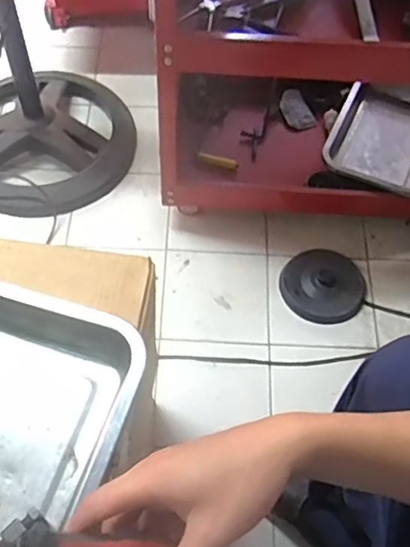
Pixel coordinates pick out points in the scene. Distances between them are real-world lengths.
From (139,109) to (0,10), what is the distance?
1.258ft

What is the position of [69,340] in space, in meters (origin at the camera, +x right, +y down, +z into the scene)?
(-0.116, 0.058, 0.472)

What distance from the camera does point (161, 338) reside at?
3.280 feet

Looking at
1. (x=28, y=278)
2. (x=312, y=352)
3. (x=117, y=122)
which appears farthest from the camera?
(x=117, y=122)

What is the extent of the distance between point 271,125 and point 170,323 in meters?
0.479

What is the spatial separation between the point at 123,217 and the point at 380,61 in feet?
1.767

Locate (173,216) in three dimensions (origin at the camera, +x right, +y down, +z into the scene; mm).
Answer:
(-63, -108, 1142)

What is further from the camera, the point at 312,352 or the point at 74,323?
the point at 312,352

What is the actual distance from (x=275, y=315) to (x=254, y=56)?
0.427 metres

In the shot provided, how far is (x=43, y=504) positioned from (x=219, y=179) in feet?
2.758

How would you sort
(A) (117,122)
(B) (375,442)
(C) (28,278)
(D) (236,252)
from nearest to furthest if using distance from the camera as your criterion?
1. (B) (375,442)
2. (C) (28,278)
3. (D) (236,252)
4. (A) (117,122)

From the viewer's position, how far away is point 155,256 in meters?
1.098

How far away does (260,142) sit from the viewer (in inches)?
46.65

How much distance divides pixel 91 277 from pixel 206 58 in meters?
0.504

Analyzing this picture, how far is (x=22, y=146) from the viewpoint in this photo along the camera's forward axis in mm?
1181

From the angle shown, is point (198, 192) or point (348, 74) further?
point (198, 192)

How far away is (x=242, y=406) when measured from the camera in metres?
0.938

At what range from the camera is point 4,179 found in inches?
44.64

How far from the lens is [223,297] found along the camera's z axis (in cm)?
105.3

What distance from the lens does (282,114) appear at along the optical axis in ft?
3.980

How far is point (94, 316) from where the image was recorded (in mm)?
453

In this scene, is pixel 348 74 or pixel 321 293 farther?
pixel 321 293

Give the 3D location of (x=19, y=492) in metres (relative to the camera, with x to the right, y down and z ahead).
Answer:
(-0.144, 0.171, 0.415)
